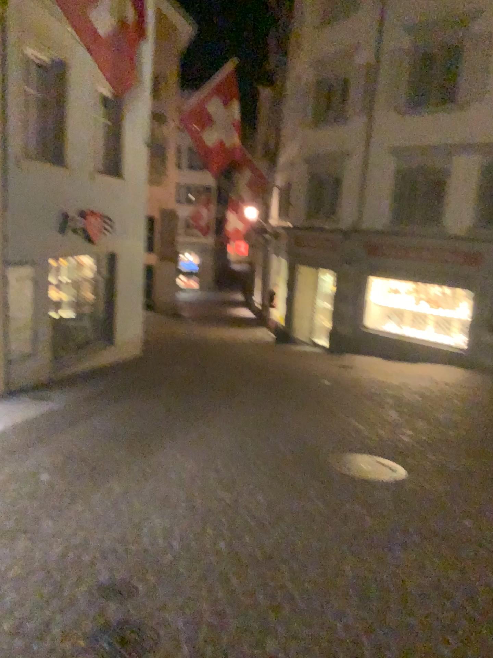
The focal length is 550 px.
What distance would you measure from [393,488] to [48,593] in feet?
9.49

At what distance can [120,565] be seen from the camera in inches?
123

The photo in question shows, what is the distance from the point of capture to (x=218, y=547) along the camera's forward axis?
3410 mm

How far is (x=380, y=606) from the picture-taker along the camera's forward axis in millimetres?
2846

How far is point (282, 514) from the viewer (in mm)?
3992

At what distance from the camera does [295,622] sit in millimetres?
2664

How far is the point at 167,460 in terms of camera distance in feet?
16.2

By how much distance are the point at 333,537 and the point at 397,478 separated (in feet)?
4.62

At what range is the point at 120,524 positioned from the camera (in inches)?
144

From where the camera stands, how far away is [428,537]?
148 inches

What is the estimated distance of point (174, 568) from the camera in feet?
10.2

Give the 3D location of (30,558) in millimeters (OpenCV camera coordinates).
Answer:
(-1222, 1341, 3131)

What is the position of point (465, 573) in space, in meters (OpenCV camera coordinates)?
(1.31, 1.50, 3.28)

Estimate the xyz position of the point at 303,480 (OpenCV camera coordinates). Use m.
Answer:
(0.49, 1.34, 4.66)
